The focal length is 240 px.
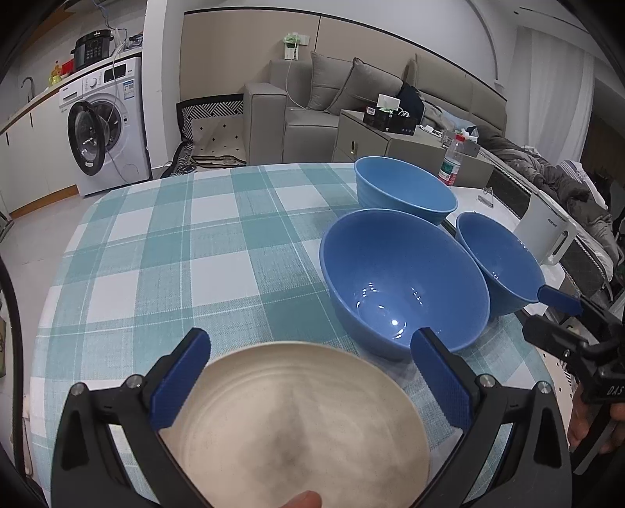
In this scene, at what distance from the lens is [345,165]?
54.3cm

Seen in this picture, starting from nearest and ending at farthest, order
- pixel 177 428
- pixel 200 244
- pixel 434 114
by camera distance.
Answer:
pixel 177 428 < pixel 200 244 < pixel 434 114

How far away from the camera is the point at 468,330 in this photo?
0.554 feet

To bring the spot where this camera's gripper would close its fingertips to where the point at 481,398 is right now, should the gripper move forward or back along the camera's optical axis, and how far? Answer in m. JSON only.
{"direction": "back", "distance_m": 0.075}

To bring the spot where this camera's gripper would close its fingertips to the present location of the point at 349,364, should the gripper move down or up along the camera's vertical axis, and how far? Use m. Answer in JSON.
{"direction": "down", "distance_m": 0.050}

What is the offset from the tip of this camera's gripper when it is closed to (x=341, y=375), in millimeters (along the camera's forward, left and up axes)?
(53, -27, -62)

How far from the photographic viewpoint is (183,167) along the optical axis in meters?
1.380

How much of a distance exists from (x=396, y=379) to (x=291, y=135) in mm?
1256

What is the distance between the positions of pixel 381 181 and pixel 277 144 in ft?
3.258

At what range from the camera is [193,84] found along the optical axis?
4.311 ft

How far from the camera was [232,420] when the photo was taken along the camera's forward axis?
0.154 meters

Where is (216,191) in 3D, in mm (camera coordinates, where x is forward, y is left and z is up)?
(399, 170, 123)

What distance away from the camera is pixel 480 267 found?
0.695ft

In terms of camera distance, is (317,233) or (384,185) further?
(384,185)

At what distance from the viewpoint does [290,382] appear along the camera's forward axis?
0.183m

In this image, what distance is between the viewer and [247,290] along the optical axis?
26.1 centimetres

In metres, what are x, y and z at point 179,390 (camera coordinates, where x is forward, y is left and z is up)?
(0.072, 0.050, -0.050)

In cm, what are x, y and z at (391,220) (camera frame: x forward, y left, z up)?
(25.5, -9.1, 4.3)

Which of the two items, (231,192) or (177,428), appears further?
(231,192)

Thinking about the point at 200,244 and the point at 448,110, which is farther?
the point at 448,110

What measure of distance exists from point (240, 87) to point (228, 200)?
1.697 m

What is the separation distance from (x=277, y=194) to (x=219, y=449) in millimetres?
383

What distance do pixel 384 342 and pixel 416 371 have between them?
4.41 inches

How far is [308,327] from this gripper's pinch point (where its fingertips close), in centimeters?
11.4

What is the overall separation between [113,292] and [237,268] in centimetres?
17.0

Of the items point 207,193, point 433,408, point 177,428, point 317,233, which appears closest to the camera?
point 177,428

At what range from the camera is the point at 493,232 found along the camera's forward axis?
30.0 centimetres
